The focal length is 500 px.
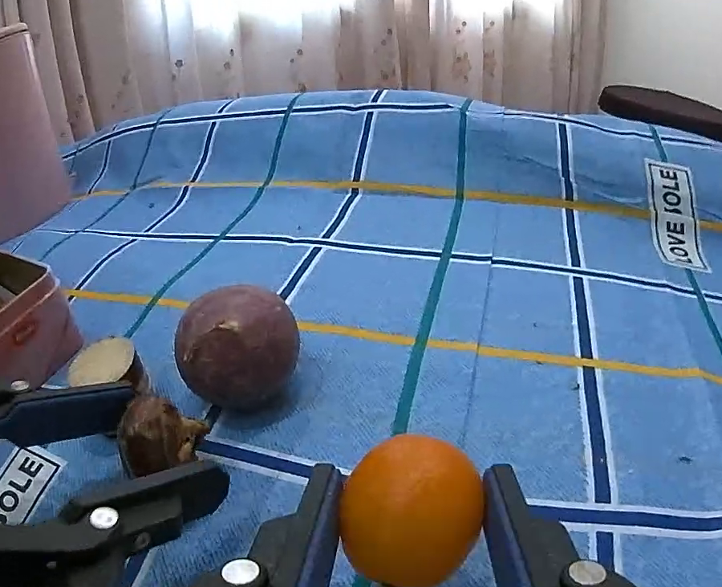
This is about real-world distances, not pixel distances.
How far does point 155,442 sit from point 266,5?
127.3 centimetres

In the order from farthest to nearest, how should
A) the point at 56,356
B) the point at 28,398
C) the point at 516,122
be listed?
the point at 516,122 > the point at 56,356 > the point at 28,398

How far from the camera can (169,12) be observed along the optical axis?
94.1 cm

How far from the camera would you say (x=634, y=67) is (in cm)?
195.9

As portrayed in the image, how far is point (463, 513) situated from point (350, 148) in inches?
12.82

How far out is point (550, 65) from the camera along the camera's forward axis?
1.818m

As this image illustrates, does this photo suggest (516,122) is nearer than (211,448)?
No

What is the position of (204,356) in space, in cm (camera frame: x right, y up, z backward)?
(-5.7, -2.2, -17.3)

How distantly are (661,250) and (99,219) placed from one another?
451mm

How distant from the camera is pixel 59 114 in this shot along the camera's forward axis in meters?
0.864

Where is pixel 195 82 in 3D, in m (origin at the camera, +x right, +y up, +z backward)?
(-0.401, 0.509, -1.057)

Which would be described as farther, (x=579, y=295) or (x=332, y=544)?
(x=579, y=295)

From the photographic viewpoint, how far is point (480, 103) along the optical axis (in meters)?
0.374

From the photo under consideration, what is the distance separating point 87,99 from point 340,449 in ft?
3.603

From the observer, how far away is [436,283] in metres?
0.260

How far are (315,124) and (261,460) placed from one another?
305 millimetres

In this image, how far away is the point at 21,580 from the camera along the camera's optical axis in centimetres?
7.6

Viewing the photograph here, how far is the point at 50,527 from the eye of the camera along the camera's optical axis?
3.43 inches

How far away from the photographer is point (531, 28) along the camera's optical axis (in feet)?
5.663

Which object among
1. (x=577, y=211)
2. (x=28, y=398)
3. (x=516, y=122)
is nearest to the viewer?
(x=28, y=398)

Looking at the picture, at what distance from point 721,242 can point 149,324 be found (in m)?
0.369

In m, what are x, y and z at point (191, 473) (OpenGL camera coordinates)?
(-0.049, -0.050, -0.128)
